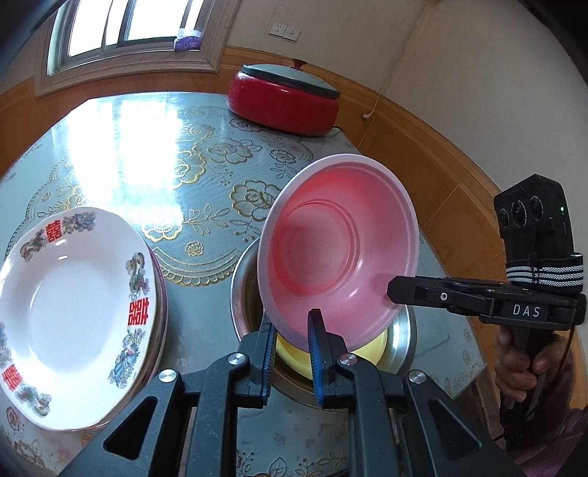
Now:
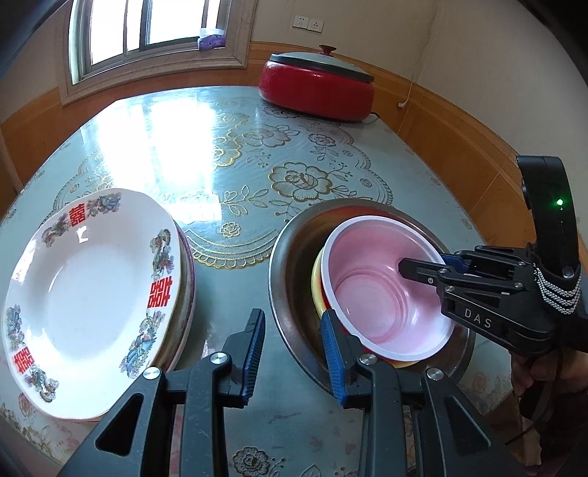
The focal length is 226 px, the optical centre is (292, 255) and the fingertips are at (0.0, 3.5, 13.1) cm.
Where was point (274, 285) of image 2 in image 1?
[235, 301]
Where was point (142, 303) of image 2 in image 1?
[122, 321]
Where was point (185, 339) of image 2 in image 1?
[161, 353]
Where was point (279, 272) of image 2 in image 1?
[240, 289]
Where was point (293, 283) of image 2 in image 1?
[251, 299]
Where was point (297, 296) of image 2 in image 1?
[255, 311]
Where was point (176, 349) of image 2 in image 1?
[154, 362]
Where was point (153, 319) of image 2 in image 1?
[135, 335]
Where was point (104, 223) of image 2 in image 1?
[80, 241]
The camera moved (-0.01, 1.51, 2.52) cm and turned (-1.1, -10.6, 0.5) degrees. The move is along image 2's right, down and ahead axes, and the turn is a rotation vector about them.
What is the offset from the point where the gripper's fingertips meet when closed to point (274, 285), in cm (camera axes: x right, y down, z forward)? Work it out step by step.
Same point in image 1: (235, 301)
Lens distortion: too large to triangulate
Estimated depth ≈ 13.2 cm
Right of the camera = (x − centre x) × depth / focal length = (274 − 292) × 13.2 / 226 = -1.1 cm
Down from the camera = (y − centre y) × depth / focal length = (285 − 255) × 13.2 / 226 = 1.8 cm
From the fingertips = (right, down, depth) − fingertips = (-1.1, 1.8, 13.2) − (0.0, 3.5, 13.1) = (-1.1, -1.7, 0.1) cm
Between the fingers? maybe
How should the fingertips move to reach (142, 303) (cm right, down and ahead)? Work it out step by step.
Same point in image 1: (122, 321)
Lens distortion: too large to triangulate
Estimated depth ≈ 12.3 cm
Right of the camera ≈ -9.9 cm
Down from the camera ≈ 3.2 cm
From the fingertips = (right, down, depth) − fingertips = (-9.9, 3.2, 12.3) − (0.0, 3.5, 13.1) = (-9.9, -0.3, -0.8) cm
Between the fingers? no
